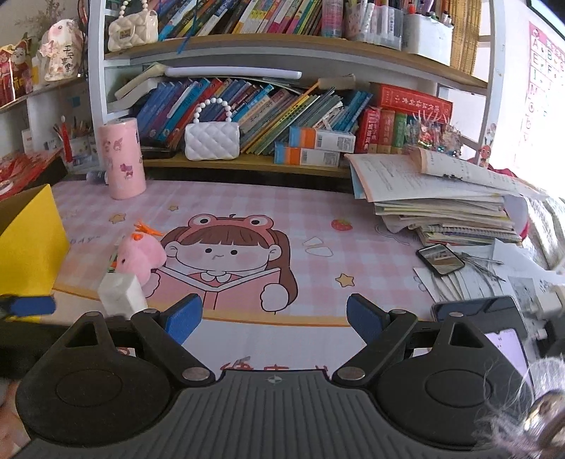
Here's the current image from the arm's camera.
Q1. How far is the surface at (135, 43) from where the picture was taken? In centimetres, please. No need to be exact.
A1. 41cm.

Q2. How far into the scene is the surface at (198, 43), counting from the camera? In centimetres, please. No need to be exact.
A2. 43cm.

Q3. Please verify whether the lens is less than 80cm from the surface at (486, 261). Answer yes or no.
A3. Yes.

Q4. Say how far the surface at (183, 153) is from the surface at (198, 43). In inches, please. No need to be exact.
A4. 11in.

